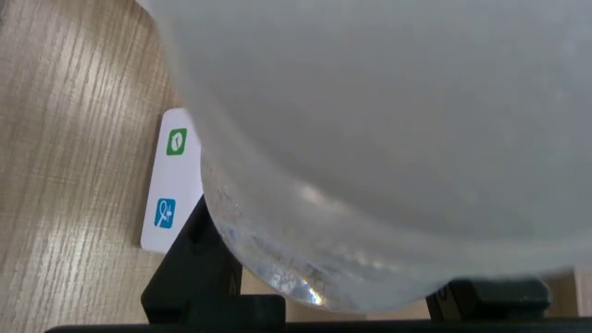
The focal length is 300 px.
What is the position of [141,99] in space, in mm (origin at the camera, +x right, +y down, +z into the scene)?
(-101, -44, 200)

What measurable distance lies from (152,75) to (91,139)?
2.42 inches

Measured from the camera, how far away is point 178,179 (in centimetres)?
19.2

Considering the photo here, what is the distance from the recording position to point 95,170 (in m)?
0.17

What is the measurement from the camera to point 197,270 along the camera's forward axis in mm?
76

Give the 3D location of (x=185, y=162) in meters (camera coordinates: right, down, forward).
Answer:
(-0.069, -0.002, 0.193)

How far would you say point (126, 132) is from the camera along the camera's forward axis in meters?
0.19

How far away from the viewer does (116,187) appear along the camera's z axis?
0.18 m

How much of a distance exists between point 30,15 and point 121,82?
0.05 meters

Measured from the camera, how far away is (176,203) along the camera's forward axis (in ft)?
0.61

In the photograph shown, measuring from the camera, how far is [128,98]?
192 millimetres

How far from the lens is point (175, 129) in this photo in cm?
20.2

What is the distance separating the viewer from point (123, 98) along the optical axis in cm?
18.9

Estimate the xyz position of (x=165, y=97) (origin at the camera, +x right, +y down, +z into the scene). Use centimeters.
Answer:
(-9.2, -4.8, 21.5)

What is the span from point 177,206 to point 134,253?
4.3 cm
